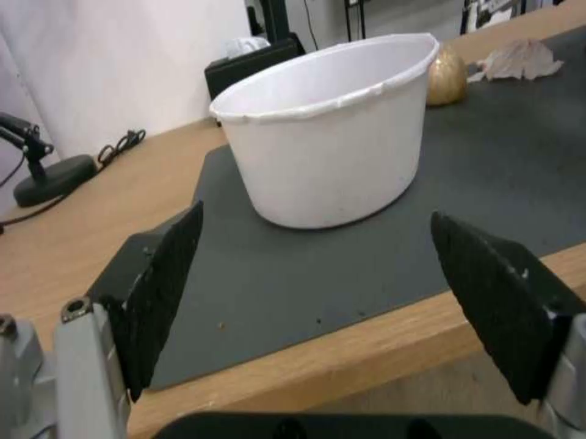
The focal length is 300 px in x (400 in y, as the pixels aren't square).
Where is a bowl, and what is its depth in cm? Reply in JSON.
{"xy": [329, 158], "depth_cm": 22.9}
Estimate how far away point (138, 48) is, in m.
0.696
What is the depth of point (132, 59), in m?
0.703
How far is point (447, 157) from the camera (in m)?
0.312
